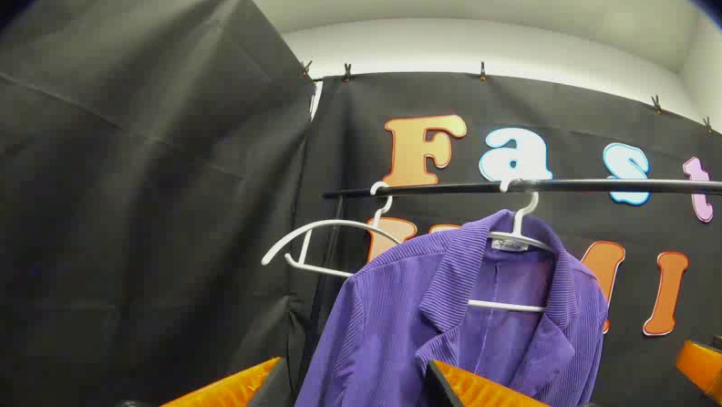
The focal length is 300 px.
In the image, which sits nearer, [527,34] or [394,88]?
[394,88]

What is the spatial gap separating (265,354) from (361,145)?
876 mm

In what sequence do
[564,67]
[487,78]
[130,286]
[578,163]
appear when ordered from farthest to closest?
[564,67] > [487,78] > [578,163] > [130,286]

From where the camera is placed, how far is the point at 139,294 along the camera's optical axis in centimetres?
44.6

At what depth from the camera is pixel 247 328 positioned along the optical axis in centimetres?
76.6

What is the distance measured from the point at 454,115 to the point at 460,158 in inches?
7.81

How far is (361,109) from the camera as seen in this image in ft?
3.608

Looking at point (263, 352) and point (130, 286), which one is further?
point (263, 352)

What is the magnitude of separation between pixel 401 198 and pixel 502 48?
61.61 inches

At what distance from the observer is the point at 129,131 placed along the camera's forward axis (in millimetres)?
433

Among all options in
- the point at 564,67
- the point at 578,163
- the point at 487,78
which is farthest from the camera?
the point at 564,67

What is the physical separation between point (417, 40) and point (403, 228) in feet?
5.812

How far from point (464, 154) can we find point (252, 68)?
74.7 cm

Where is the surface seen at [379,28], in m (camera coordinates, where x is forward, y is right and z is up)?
(2.015, 0.150, 1.658)

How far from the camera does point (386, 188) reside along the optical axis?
51.4 centimetres

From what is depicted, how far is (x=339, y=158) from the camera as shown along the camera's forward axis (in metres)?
1.062

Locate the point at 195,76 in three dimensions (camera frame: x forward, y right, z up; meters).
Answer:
(0.582, -0.411, 0.374)

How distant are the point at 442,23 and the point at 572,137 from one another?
5.674ft

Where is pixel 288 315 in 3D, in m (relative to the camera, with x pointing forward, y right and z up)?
(0.904, -0.250, -0.428)

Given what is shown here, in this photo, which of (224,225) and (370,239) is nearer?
(224,225)

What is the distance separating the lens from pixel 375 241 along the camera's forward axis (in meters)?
0.910

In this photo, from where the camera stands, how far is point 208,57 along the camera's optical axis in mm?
610

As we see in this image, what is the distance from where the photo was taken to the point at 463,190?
42.6cm
